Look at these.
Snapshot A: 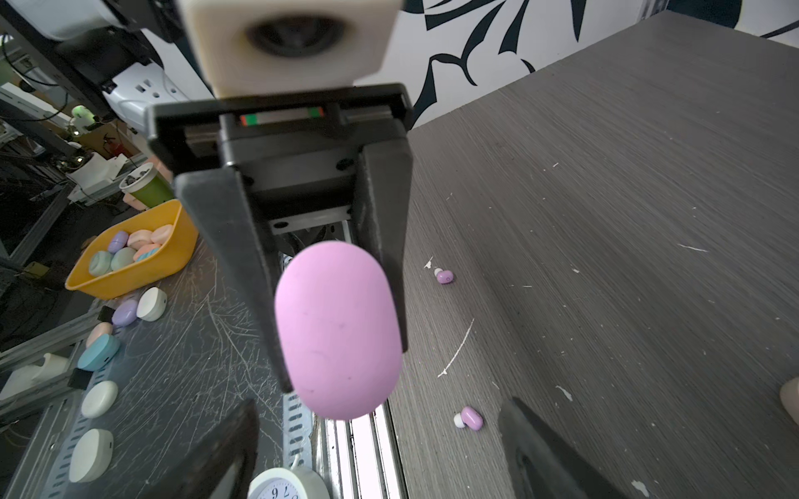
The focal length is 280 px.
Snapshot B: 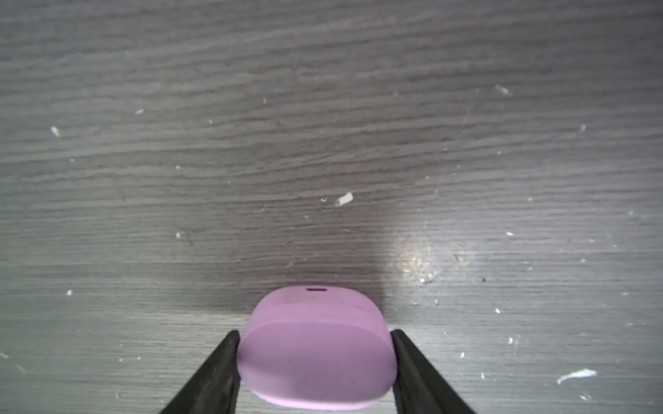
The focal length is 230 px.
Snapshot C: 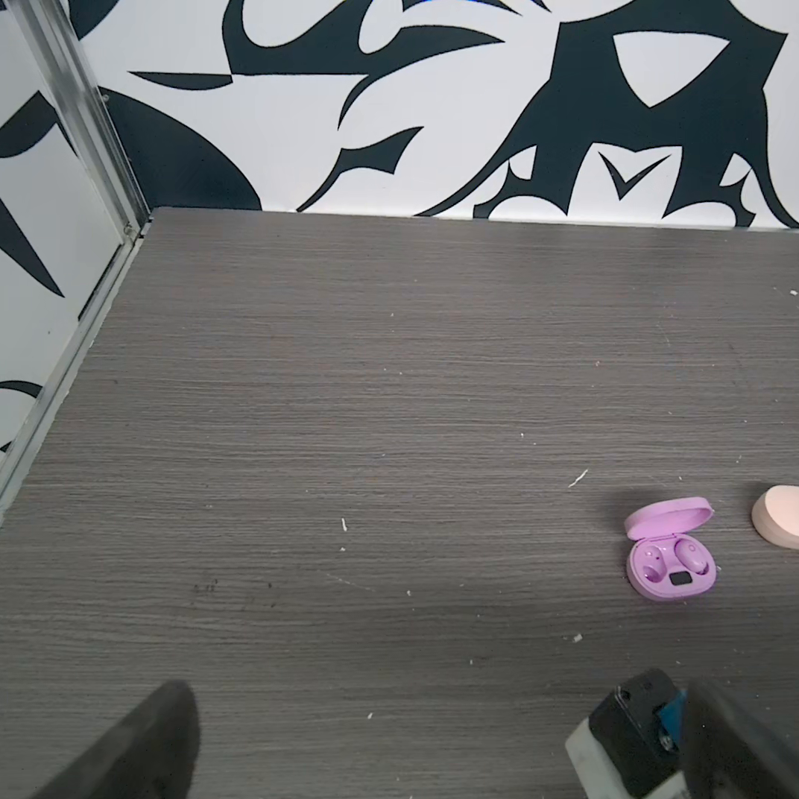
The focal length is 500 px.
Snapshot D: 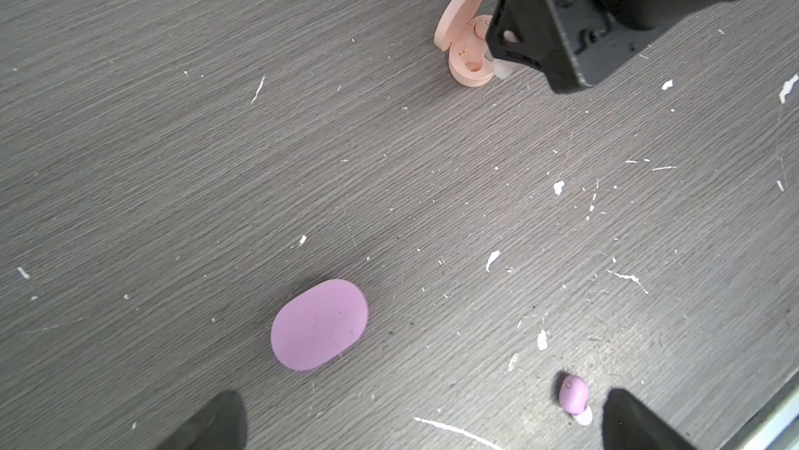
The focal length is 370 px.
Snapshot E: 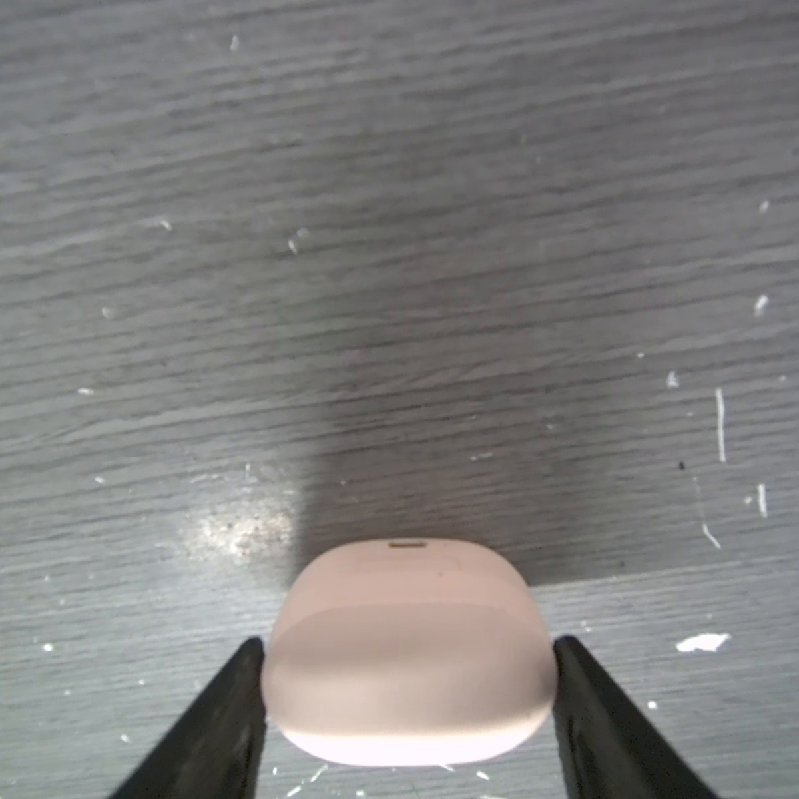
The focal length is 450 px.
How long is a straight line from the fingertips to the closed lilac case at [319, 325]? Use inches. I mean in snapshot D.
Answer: From the fingertips, the distance to the closed lilac case at [319, 325] comes to 5.6 inches.
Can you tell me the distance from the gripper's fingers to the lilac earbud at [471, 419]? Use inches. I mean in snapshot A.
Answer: The separation between the fingertips and the lilac earbud at [471, 419] measures 9.1 inches.
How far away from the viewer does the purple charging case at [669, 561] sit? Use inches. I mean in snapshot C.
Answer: From the lens, the purple charging case at [669, 561] is about 13.8 inches away.
